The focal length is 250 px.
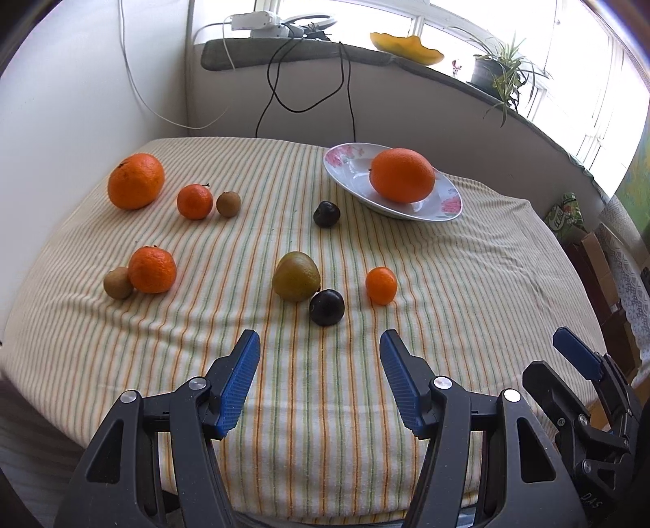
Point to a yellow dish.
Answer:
[406,42]

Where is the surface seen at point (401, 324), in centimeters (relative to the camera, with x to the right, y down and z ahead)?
(6.0, 4.0, 17.6)

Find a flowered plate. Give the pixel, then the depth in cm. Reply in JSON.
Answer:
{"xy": [447, 202], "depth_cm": 27.3}

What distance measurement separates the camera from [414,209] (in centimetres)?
27.7

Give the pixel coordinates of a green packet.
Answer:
[564,215]

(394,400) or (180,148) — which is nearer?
(394,400)

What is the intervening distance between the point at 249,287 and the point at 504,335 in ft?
0.76

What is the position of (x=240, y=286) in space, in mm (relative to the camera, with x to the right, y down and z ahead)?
(-59, 12, 180)

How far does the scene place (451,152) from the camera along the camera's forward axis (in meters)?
0.53

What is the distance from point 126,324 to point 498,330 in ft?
1.01

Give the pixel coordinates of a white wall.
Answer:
(81, 101)

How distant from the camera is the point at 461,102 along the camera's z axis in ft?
1.39

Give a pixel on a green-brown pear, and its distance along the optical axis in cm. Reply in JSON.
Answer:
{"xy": [295, 276], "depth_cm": 16.5}

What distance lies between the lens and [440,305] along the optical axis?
0.637 feet

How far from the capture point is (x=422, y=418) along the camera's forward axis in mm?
64

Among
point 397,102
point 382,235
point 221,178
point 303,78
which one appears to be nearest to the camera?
point 382,235

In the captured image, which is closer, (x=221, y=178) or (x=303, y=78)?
(x=221, y=178)

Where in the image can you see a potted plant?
(499, 73)

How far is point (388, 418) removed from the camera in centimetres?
13.0

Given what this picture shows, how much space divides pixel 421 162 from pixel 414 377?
23.7 cm

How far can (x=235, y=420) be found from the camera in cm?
7.5

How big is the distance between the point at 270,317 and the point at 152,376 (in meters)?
0.09

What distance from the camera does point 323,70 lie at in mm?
406
